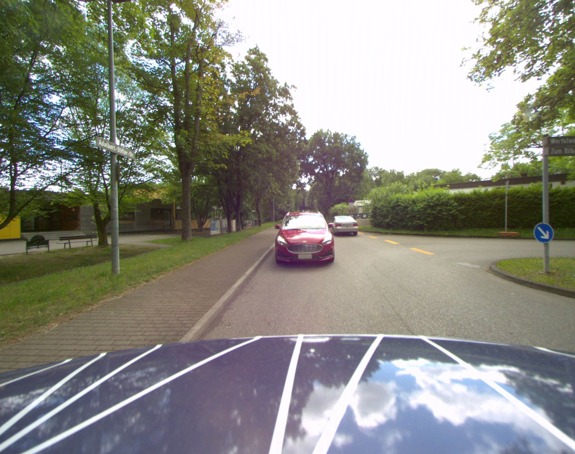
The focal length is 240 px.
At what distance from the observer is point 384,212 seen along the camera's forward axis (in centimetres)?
1760

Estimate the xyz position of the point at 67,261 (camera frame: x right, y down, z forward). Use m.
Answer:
(-11.19, 1.74, 12.91)

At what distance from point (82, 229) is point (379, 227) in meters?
26.7

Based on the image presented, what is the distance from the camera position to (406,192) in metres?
18.4

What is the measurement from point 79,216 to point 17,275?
15.8 m

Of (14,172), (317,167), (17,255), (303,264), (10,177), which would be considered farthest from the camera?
(317,167)

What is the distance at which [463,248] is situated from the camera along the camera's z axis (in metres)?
9.73

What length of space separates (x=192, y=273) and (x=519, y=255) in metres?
11.0

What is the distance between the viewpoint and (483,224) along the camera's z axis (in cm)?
1343

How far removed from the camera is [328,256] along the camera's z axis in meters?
7.18

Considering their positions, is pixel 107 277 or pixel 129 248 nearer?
pixel 107 277

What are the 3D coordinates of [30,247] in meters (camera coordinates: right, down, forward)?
(-17.31, 1.35, 17.23)

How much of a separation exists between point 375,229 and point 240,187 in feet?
35.5

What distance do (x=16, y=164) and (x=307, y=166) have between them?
3865 centimetres

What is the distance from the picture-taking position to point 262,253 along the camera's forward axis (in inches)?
385

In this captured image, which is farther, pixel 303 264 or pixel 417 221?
pixel 417 221

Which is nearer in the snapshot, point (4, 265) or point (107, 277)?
point (107, 277)

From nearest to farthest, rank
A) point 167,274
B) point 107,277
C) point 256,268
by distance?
point 107,277 → point 167,274 → point 256,268

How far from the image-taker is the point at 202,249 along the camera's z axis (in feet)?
32.1

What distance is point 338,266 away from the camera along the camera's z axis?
294 inches

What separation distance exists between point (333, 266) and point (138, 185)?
15.9m

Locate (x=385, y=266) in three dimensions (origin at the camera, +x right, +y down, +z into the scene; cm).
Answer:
(300, 121, 705)

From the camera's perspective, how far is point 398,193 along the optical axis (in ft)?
63.9
